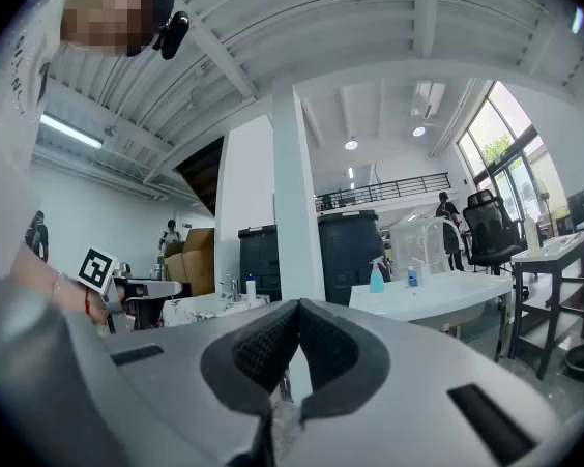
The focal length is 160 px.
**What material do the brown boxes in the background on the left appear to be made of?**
Cardboard

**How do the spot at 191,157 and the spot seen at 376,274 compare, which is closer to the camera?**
The spot seen at 376,274.

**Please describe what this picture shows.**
The picture shows a wide-angle view over a gripper's dark jaws of a high-ceilinged white workshop with a central pillar, sinks, bottles, brown boxes, a black office chair and tall windows.

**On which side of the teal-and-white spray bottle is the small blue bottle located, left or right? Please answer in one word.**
Right

